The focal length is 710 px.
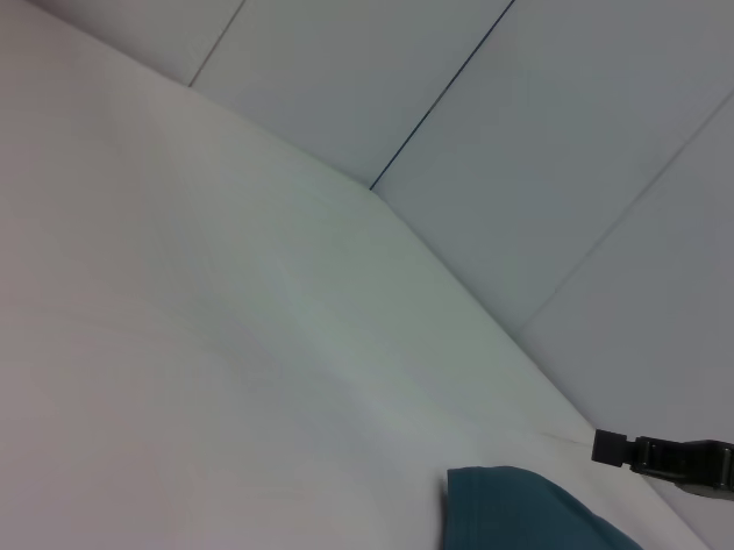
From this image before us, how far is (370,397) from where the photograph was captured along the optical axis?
0.51 meters

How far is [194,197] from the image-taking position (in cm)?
61.3

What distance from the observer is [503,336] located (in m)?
0.97

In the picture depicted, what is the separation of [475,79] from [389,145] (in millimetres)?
176

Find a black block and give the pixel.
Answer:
(607,448)

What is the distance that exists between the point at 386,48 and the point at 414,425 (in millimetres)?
723

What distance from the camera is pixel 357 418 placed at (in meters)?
0.47

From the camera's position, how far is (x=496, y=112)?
112.7 cm

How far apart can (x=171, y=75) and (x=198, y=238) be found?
45.6 centimetres

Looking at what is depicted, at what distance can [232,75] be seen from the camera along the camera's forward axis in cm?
96.4

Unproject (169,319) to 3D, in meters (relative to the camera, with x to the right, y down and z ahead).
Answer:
(-0.115, 0.026, 0.412)

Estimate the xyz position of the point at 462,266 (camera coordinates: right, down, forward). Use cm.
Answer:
(14.8, -1.3, 110.3)

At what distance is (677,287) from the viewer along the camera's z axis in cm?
88.4

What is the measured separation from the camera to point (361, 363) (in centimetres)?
55.1

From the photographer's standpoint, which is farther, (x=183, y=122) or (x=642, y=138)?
(x=642, y=138)

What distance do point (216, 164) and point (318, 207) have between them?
169mm

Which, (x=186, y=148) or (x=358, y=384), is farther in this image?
(x=186, y=148)

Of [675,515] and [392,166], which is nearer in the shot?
[675,515]
